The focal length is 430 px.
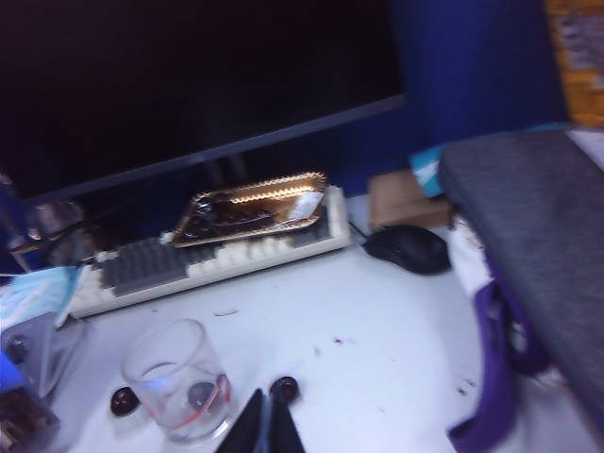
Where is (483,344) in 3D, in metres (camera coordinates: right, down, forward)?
(0.144, 0.098, 0.352)

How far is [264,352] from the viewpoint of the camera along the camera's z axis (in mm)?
478

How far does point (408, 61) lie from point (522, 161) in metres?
0.303

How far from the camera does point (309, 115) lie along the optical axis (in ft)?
1.941

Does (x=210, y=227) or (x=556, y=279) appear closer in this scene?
(x=556, y=279)

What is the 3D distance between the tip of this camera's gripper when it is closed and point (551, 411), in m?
0.317

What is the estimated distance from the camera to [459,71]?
2.233ft

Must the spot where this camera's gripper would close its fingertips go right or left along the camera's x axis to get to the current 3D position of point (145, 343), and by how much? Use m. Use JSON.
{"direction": "left", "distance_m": 0.145}

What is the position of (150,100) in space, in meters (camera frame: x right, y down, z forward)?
(-0.222, -0.176, 0.609)

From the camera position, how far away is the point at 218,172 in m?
0.741

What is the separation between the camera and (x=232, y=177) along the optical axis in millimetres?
758

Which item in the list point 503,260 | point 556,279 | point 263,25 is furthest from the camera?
point 263,25

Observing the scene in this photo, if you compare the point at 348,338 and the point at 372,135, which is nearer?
the point at 348,338

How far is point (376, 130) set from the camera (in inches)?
28.96

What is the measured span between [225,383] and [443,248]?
290 mm

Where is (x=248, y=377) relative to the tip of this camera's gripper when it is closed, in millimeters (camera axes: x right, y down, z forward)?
(-53, 123, 357)

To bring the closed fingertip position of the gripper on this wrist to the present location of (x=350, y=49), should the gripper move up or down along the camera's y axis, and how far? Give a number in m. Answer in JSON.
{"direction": "up", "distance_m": 0.261}

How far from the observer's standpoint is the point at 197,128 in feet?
2.036

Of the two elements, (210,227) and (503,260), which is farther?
(210,227)

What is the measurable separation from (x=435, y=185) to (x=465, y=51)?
232 millimetres

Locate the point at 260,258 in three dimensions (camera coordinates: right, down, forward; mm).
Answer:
(-66, 47, 610)

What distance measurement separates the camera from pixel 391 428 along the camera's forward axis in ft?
1.156

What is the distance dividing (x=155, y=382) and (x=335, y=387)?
162mm

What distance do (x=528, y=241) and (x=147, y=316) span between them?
1.647 ft

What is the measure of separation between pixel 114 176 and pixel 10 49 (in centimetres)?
21.6

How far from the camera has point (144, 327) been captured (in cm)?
59.6

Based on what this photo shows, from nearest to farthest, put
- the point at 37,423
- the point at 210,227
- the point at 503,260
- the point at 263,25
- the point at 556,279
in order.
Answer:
the point at 556,279
the point at 503,260
the point at 37,423
the point at 263,25
the point at 210,227
